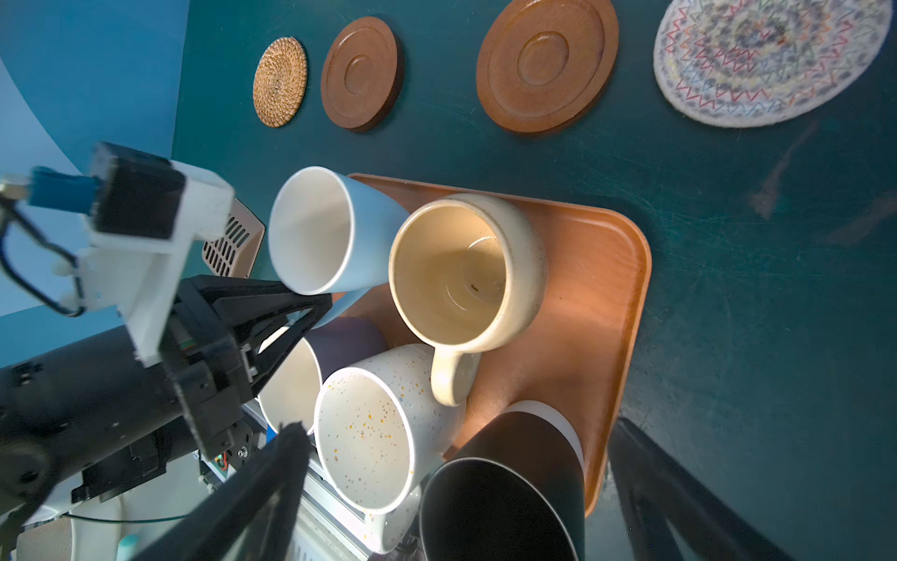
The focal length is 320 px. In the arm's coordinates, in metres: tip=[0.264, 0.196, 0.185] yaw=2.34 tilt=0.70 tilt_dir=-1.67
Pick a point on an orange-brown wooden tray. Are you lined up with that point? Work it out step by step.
Orange-brown wooden tray: at (562, 365)
Going straight down, the gripper lands at: (550, 338)
Offset right in the image ≈ 0.008 m
Offset up in the image ≈ -0.018 m
Image right, in the arm's axes = (cos(yaw), sin(yaw)) = (cos(2.34), sin(2.34)) = (-0.696, 0.718)
Image up, in the arm's axes = (-sin(yaw), cos(yaw)) = (-0.718, -0.696)
Move = offset right × image right + offset up × image up = 0.008 × (-0.696, 0.718) + (-0.018) × (-0.718, -0.696) = (0.007, 0.018) m
Goal = tip + move = (0.264, 0.196) + (0.007, 0.018) = (0.271, 0.214) m
Distance to move = √(0.007² + 0.018²) = 0.019 m
Lined up (within 0.02 m)? 0.019 < 0.02, so yes
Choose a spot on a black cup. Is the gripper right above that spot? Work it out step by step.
Black cup: at (502, 503)
Going straight down, the gripper lands at: (550, 338)
Offset right in the image ≈ -0.024 m
Offset up in the image ≈ -0.097 m
Image right, in the arm's axes = (cos(yaw), sin(yaw)) = (cos(2.34), sin(2.34)) = (-0.696, 0.718)
Image up, in the arm's axes = (-sin(yaw), cos(yaw)) = (-0.718, -0.696)
Move = offset right × image right + offset up × image up = -0.024 × (-0.696, 0.718) + (-0.097) × (-0.718, -0.696) = (0.086, 0.050) m
Goal = tip + move = (0.264, 0.196) + (0.086, 0.050) = (0.350, 0.246) m
Distance to move = √(0.086² + 0.050²) = 0.099 m
Lined up (within 0.02 m)? 0.099 ≥ 0.02, so no
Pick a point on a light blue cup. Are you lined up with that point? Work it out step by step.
Light blue cup: at (334, 223)
Going straight down, the gripper lands at: (550, 338)
Offset right in the image ≈ -0.166 m
Offset up in the image ≈ 0.089 m
Image right, in the arm's axes = (cos(yaw), sin(yaw)) = (cos(2.34), sin(2.34)) = (-0.696, 0.718)
Image up, in the arm's axes = (-sin(yaw), cos(yaw)) = (-0.718, -0.696)
Move = offset right × image right + offset up × image up = -0.166 × (-0.696, 0.718) + 0.089 × (-0.718, -0.696) = (0.052, -0.181) m
Goal = tip + move = (0.264, 0.196) + (0.052, -0.181) = (0.316, 0.015) m
Distance to move = √(0.052² + (-0.181)²) = 0.188 m
Lined up (within 0.02 m)? 0.188 ≥ 0.02, so no
